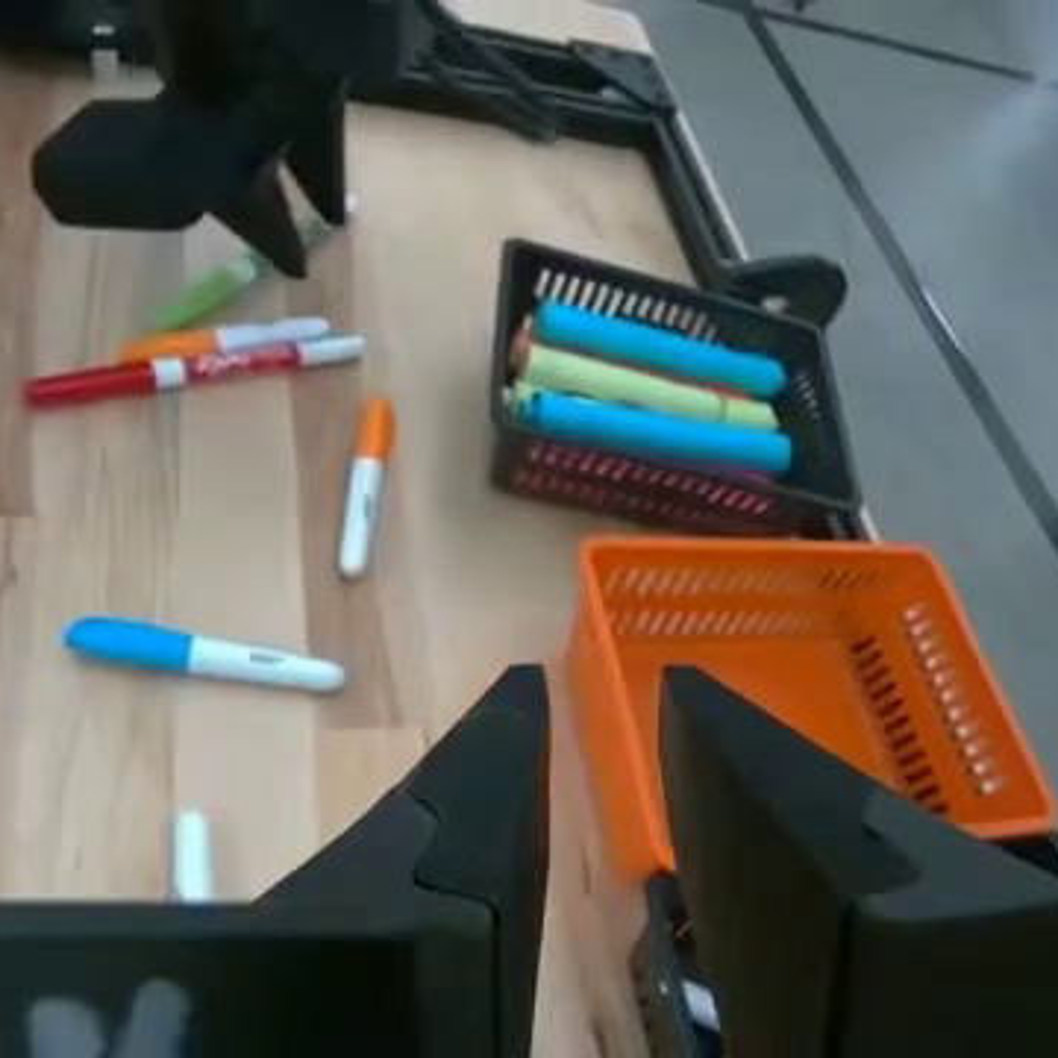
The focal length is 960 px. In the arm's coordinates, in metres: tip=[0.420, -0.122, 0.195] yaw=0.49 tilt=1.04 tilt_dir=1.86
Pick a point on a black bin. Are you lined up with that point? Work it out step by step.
Black bin: pixel (562, 471)
Where the gripper would land if lowered vertically: (306, 1021)
Error right in the image ≈ 0.071 m
Error up in the image ≈ 0.199 m
Image right, in the arm's axes = (cos(yaw), sin(yaw)) = (cos(0.49), sin(0.49)) = (0.882, 0.471)
Image up, in the arm's axes = (-sin(yaw), cos(yaw)) = (-0.471, 0.882)
Move = error right × image right + error up × image up = 0.071 × (0.882, 0.471) + 0.199 × (-0.471, 0.882) = (-0.031, 0.209) m
Goal = tip + move = (0.420, -0.122) + (-0.031, 0.209) = (0.389, 0.087) m
Length of the move = √((-0.031)² + 0.209²) = 0.211 m
Lined up (within 0.02 m)? 0.211 ≥ 0.02, so no
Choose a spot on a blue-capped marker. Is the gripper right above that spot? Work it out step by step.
Blue-capped marker: pixel (119, 642)
Where the gripper would land if lowered vertically: (306, 1021)
Error right in the image ≈ -0.076 m
Error up in the image ≈ 0.103 m
Image right, in the arm's axes = (cos(yaw), sin(yaw)) = (cos(0.49), sin(0.49)) = (0.882, 0.471)
Image up, in the arm's axes = (-sin(yaw), cos(yaw)) = (-0.471, 0.882)
Move = error right × image right + error up × image up = -0.076 × (0.882, 0.471) + 0.103 × (-0.471, 0.882) = (-0.116, 0.055) m
Goal = tip + move = (0.420, -0.122) + (-0.116, 0.055) = (0.304, -0.067) m
Length of the move = √((-0.116)² + 0.055²) = 0.128 m
Lined up (within 0.02 m)? 0.128 ≥ 0.02, so no
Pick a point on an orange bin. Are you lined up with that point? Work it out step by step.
Orange bin: pixel (824, 627)
Where the gripper would land if lowered vertically: (306, 1021)
Error right in the image ≈ 0.189 m
Error up in the image ≈ 0.154 m
Image right, in the arm's axes = (cos(yaw), sin(yaw)) = (cos(0.49), sin(0.49)) = (0.882, 0.471)
Image up, in the arm's axes = (-sin(yaw), cos(yaw)) = (-0.471, 0.882)
Move = error right × image right + error up × image up = 0.189 × (0.882, 0.471) + 0.154 × (-0.471, 0.882) = (0.094, 0.225) m
Goal = tip + move = (0.420, -0.122) + (0.094, 0.225) = (0.514, 0.103) m
Length of the move = √(0.094² + 0.225²) = 0.244 m
Lined up (within 0.02 m)? 0.244 ≥ 0.02, so no
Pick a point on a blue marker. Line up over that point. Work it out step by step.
Blue marker: pixel (577, 327)
Where the gripper would land if lowered vertically: (306, 1021)
Error right in the image ≈ 0.076 m
Error up in the image ≈ 0.274 m
Image right, in the arm's axes = (cos(yaw), sin(yaw)) = (cos(0.49), sin(0.49)) = (0.882, 0.471)
Image up, in the arm's axes = (-sin(yaw), cos(yaw)) = (-0.471, 0.882)
Move = error right × image right + error up × image up = 0.076 × (0.882, 0.471) + 0.274 × (-0.471, 0.882) = (-0.062, 0.277) m
Goal = tip + move = (0.420, -0.122) + (-0.062, 0.277) = (0.358, 0.155) m
Length of the move = √((-0.062)² + 0.277²) = 0.284 m
Lined up before moving (within 0.02 m)? 0.284 ≥ 0.02, so no
